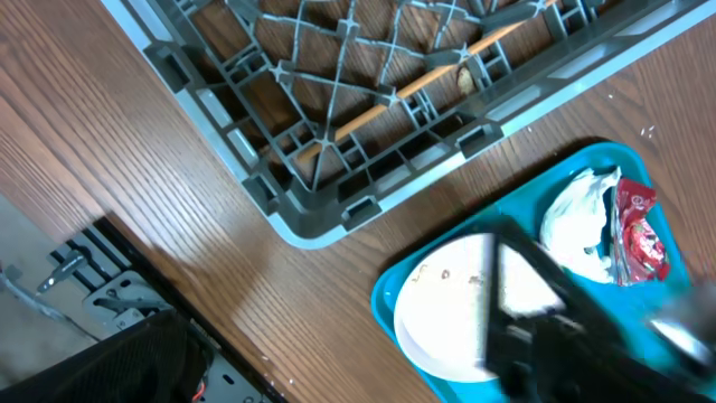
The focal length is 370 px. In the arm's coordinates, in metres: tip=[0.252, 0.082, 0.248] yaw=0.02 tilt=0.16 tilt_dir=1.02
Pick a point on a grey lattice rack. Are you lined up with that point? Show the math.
Grey lattice rack: at (314, 211)
Where the gripper would land: (335, 152)
Offset right in the picture ≈ -0.019 m
Offset up in the picture ≈ -0.040 m
Picture right, in the arm's axes = (cos(yaw), sin(yaw)) = (cos(0.02), sin(0.02)) = (1.000, 0.020)
Picture up, in the arm's axes = (-sin(yaw), cos(yaw)) = (-0.020, 1.000)
Move = offset right · picture right + offset up · picture up = -0.019 · (1.000, 0.020) + (-0.040) · (-0.020, 1.000) = (-0.018, -0.040) m
Target = tip + move = (0.252, 0.082) + (-0.018, -0.040) = (0.234, 0.042) m
Length of the move = √((-0.018)² + (-0.040)²) = 0.044 m
Lined up (within 0.02 m)? 0.044 ≥ 0.02, so no
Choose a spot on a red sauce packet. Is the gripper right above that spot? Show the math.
Red sauce packet: at (640, 261)
Where the gripper would land: (335, 152)
Offset right in the picture ≈ 0.316 m
Offset up in the picture ≈ -0.115 m
Picture right, in the arm's axes = (cos(yaw), sin(yaw)) = (cos(0.02), sin(0.02)) = (1.000, 0.020)
Picture up, in the arm's axes = (-sin(yaw), cos(yaw)) = (-0.020, 1.000)
Move = offset right · picture right + offset up · picture up = 0.316 · (1.000, 0.020) + (-0.115) · (-0.020, 1.000) = (0.318, -0.109) m
Target = tip + move = (0.252, 0.082) + (0.318, -0.109) = (0.570, -0.027) m
Length of the move = √(0.318² + (-0.109)²) = 0.336 m
Lined up (within 0.02 m)? 0.336 ≥ 0.02, so no
